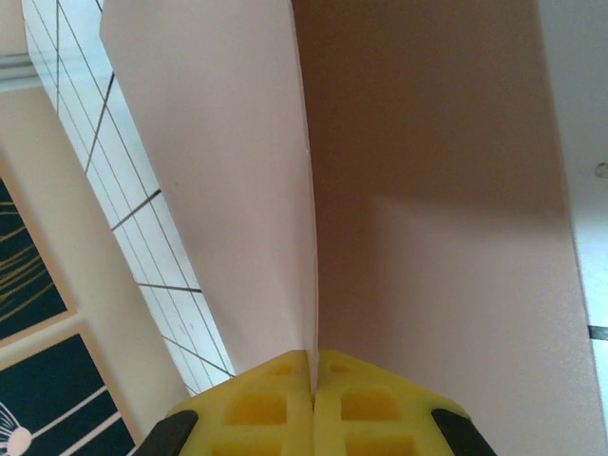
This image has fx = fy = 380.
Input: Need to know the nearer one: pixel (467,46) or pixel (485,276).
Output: Comparing pixel (467,46) and pixel (485,276), the smaller distance from the camera belongs to pixel (467,46).
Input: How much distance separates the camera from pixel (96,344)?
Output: Pixel (96,344) appears at a camera distance of 25.2in.
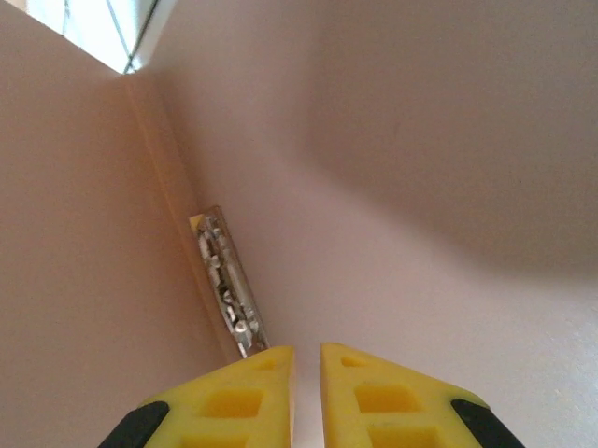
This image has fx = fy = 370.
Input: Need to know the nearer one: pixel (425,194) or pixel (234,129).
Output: Comparing pixel (425,194) and pixel (234,129), the smaller distance from the camera belongs to pixel (425,194).
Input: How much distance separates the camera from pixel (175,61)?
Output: Pixel (175,61) appears at a camera distance of 8.4in.
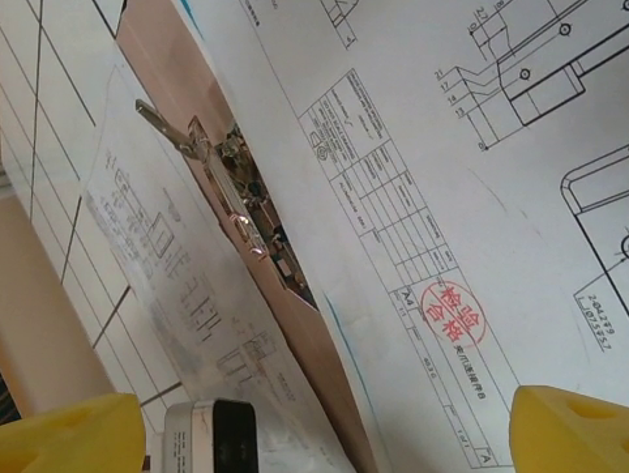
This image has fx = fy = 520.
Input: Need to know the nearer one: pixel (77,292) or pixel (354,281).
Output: Comparing pixel (77,292) and pixel (354,281), the smaller distance from the camera belongs to pixel (354,281).
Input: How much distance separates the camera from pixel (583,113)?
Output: Pixel (583,113) appears at a camera distance of 5.0in.
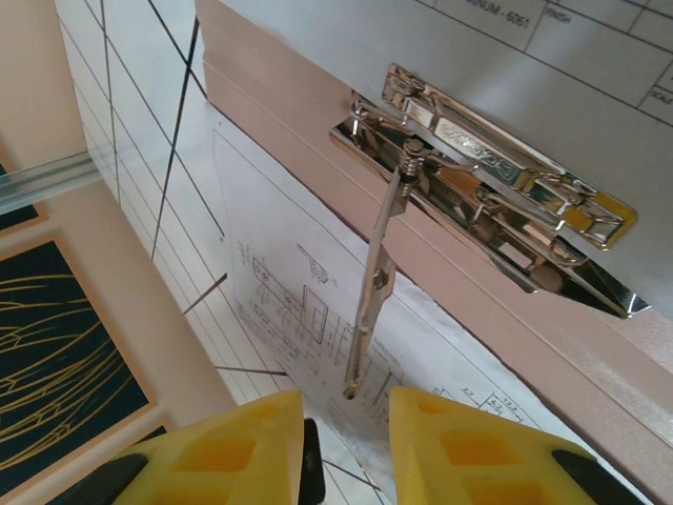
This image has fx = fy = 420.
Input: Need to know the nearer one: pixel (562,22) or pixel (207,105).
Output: Comparing pixel (562,22) and pixel (207,105), the smaller distance from the camera belongs to pixel (562,22).
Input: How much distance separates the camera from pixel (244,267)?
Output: Pixel (244,267) appears at a camera distance of 12.1in.
